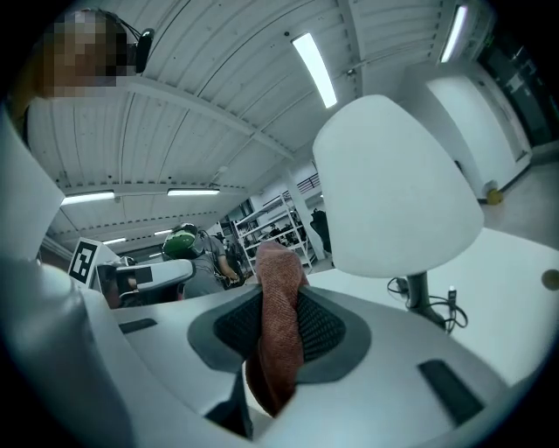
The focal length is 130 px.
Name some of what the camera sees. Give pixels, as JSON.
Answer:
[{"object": "cloth", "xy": [278, 324]}, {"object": "shade", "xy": [394, 189]}]

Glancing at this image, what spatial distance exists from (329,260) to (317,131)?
3.07 metres

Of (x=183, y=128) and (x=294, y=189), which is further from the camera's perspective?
(x=294, y=189)

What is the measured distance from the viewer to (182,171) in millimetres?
2244

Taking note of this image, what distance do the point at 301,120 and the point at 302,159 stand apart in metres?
1.16

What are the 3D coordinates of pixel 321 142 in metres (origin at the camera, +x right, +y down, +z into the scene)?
(0.054, -0.100, 0.151)

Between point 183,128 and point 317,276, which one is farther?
point 183,128

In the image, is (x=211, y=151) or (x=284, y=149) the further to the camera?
(x=284, y=149)

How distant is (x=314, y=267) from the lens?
291.3cm

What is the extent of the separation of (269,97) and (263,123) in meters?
0.52

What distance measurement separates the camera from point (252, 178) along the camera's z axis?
396.6cm

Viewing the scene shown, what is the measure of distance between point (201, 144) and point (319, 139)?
99.92 inches

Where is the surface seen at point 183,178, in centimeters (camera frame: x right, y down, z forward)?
(-212.7, -91.2, 249.0)

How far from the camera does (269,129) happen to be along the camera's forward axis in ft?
7.34

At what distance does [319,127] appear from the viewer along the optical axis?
8.592 ft

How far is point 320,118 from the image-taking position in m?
2.34

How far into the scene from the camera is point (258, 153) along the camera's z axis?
9.448ft

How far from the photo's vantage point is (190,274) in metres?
0.16
